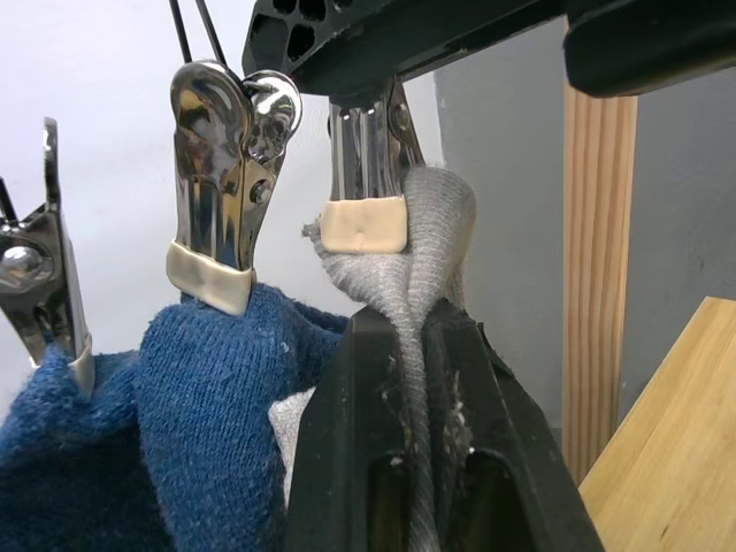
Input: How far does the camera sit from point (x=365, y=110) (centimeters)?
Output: 9.9
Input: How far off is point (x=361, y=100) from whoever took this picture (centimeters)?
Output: 9.8
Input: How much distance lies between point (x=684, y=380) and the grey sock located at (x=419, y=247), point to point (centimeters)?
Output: 31.7
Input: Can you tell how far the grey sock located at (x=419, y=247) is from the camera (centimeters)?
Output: 9.7
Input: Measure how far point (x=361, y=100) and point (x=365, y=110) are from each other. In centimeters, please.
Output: 0.2
